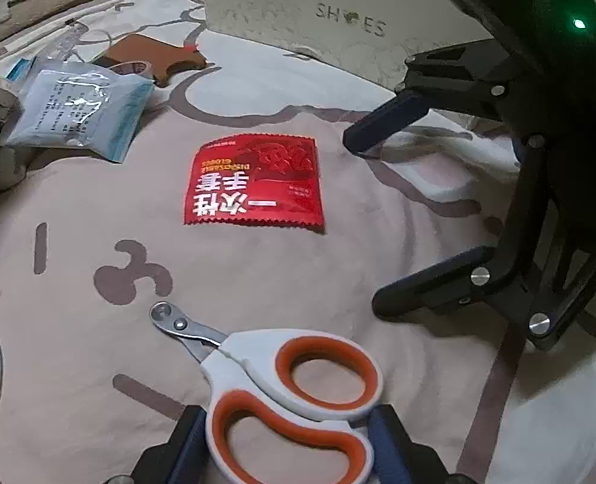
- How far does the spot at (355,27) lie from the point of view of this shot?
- Around 0.272 meters
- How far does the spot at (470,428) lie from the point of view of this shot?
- Around 0.121 meters
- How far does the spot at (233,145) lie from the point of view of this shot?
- Around 0.213 meters
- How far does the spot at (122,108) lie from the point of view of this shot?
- Around 0.218 meters
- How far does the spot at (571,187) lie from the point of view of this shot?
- Around 0.096 meters
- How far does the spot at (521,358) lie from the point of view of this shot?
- Around 0.141 meters
